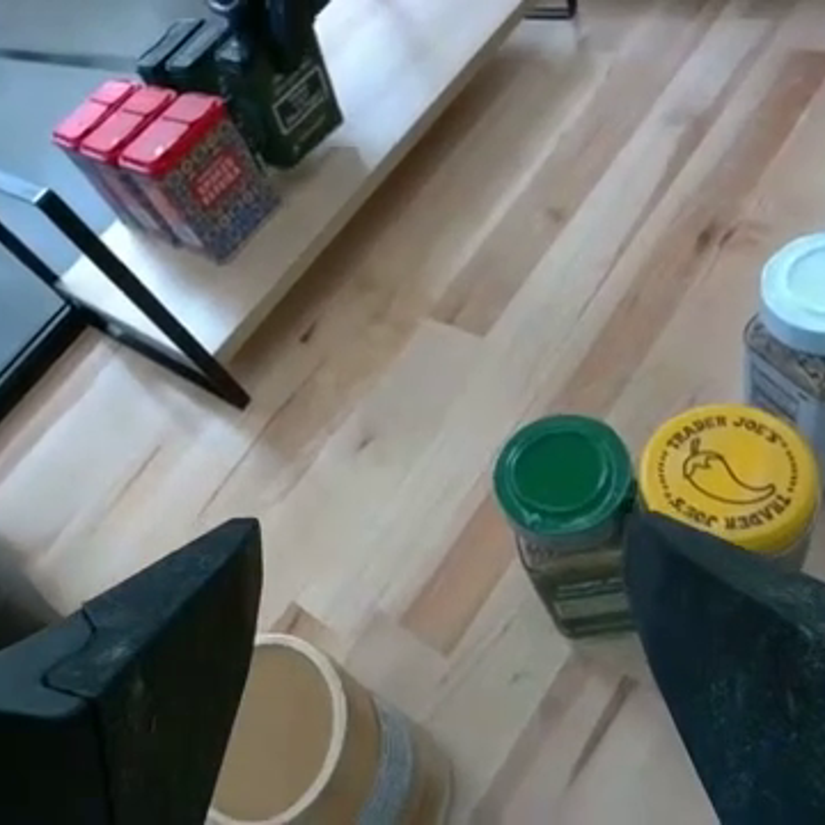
- Of the two ends of the x-interval covering the yellow-lidded jar located at x=729, y=468 and the green-lidded jar located at x=567, y=468, which, left or right, is set by the yellow-lidded jar located at x=729, y=468?
- right
- Say the green-lidded jar located at x=567, y=468 is blown leftward. Does it drift toward the middle or the edge of the image?
- the middle
